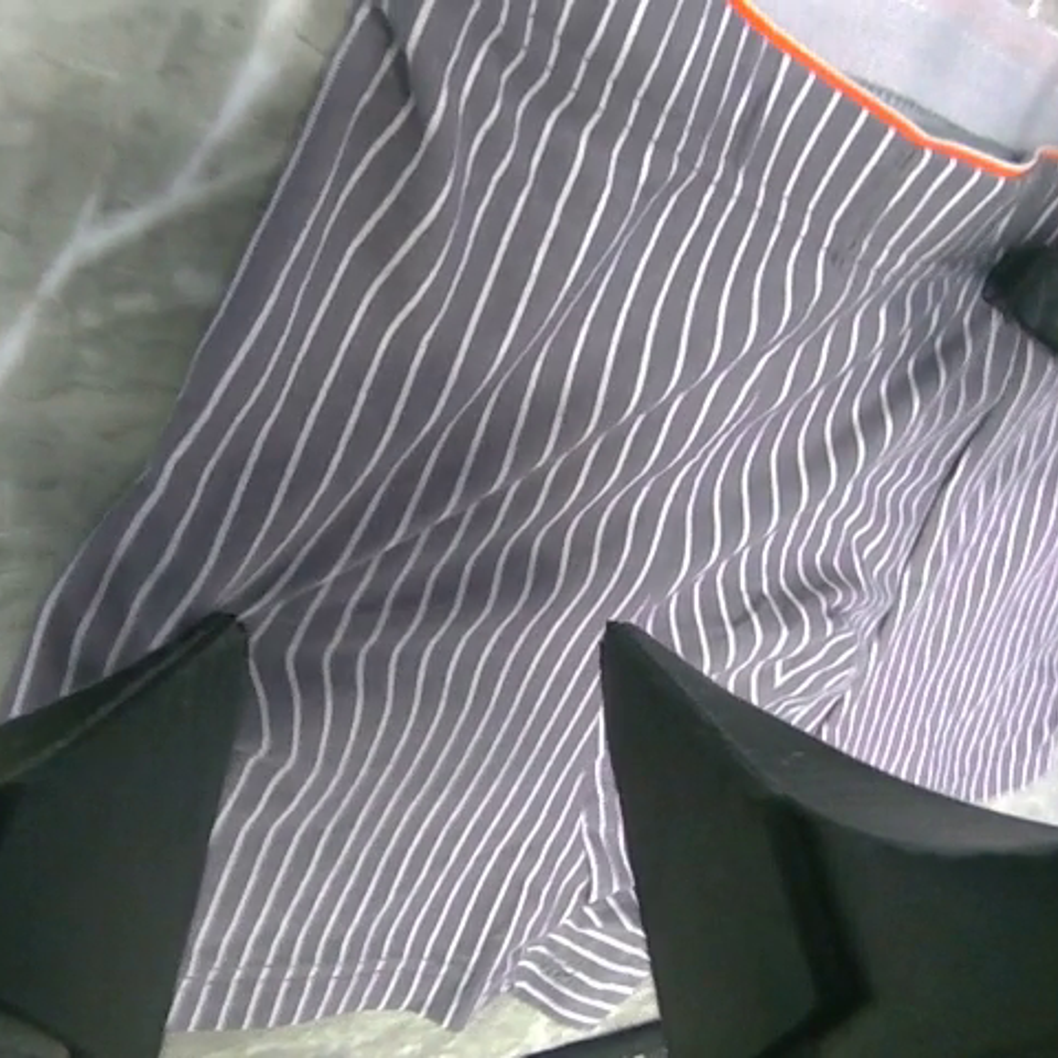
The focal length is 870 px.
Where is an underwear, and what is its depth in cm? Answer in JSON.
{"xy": [605, 325], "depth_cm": 15.6}
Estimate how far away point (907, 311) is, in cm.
18.9
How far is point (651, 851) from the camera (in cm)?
11.0
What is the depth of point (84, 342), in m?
0.12
